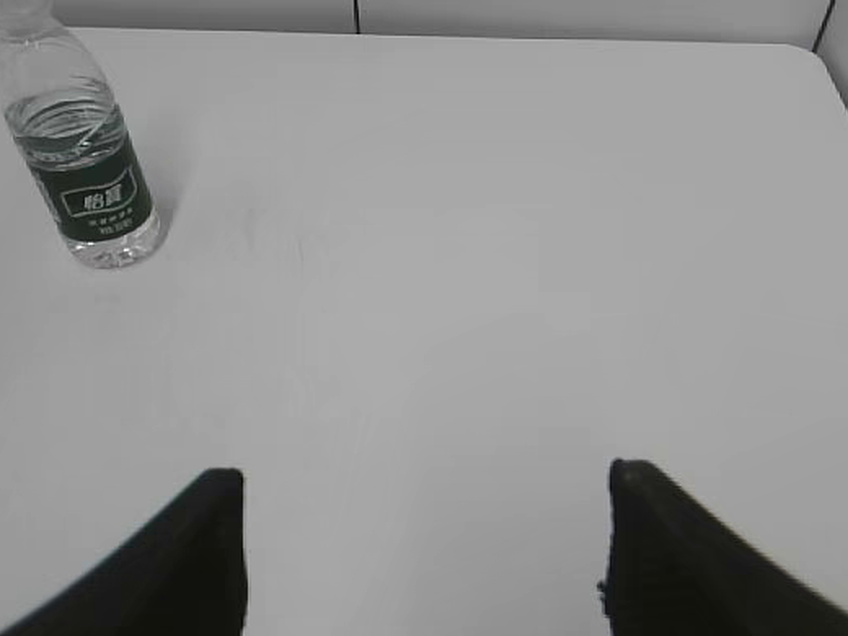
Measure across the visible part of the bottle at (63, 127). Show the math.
Real span ≈ 5.7 cm
Edge pixels: (16, 148), (118, 105)
Span in the image = √((118 − 16)² + (148 − 105)²) = 111 px
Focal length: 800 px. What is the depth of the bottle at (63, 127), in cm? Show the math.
Distance from the camera = focal length × real span ÷ span in the image = 800 × 5.7 ÷ 111 = 41.1 cm
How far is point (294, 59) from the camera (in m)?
0.652
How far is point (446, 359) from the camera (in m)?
0.453
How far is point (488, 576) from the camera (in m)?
0.369
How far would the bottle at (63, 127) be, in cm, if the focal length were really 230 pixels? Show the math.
Distance from the camera = focal length × real span ÷ span in the image = 230 × 5.7 ÷ 111 = 11.8 cm
